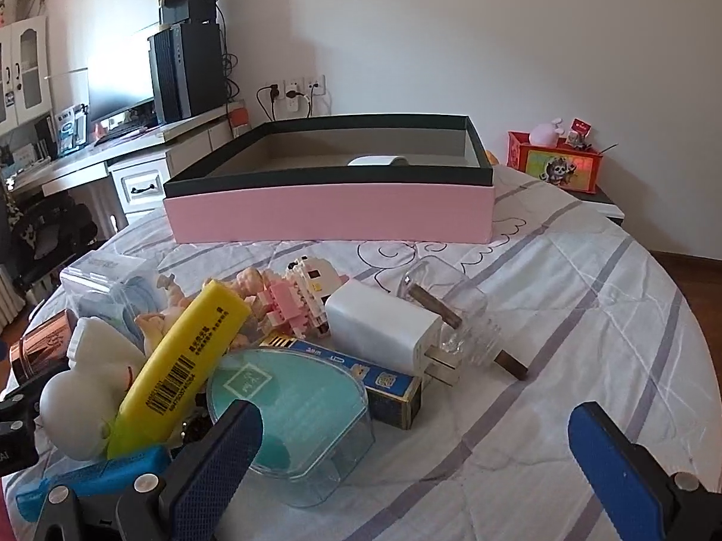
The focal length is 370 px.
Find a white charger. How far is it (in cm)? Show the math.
Position in the image: (378, 327)
Edges: (326, 306), (451, 356)
Apparent size = √((451 - 326)² + (356 - 306)²) = 135 px
Real size ≈ 6.0 cm
Depth = focal length · real size / apparent size = 370 · 6.0 / 135 = 16.4 cm
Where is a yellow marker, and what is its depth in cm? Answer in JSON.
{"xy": [166, 386], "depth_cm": 12.0}
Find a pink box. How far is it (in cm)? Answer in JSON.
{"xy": [282, 182], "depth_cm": 25.4}
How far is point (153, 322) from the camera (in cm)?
13.2
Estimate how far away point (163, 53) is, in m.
0.825
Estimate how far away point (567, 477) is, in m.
0.124
